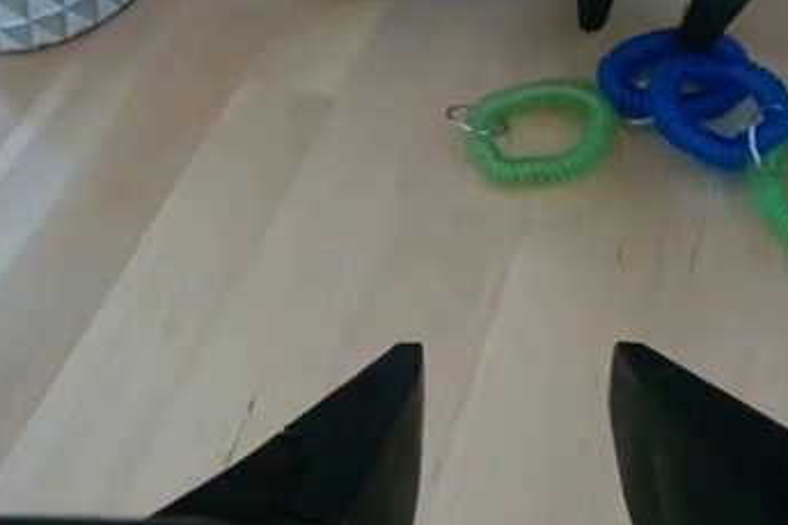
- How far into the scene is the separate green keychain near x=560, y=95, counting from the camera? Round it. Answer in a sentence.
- As far as I can tell, the separate green keychain near x=560, y=95 is 29 cm from the camera.
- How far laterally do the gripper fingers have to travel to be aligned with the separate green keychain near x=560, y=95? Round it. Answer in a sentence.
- The left/right displacement of the separate green keychain near x=560, y=95 relative to the tool tip is 4 cm to the right.
